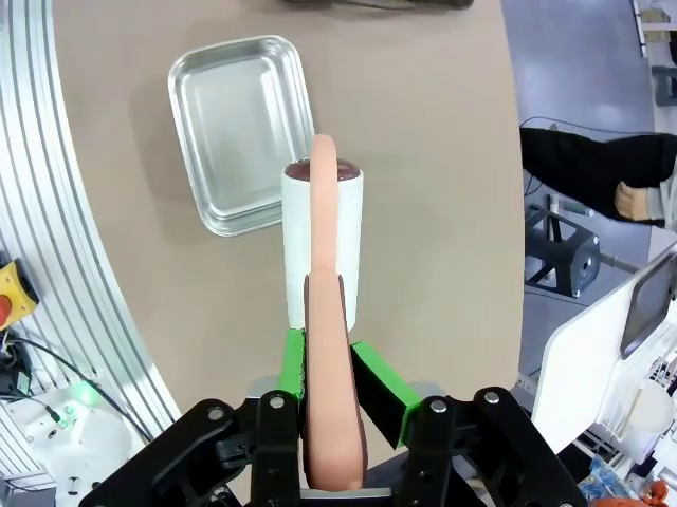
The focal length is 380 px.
the spot at (26,149) distance to camera: 40 cm.
lens-to-spot at (380,493) distance: 8 cm.
depth to the roller at (323,233): 17 cm.
lens-to-table at (423,211) distance: 51 cm.
farther object (the small rectangular steel pan at (238,127) | the spot at (588,354)): The spot at (588,354).
the spot at (245,219) distance from viewpoint: 38 cm.
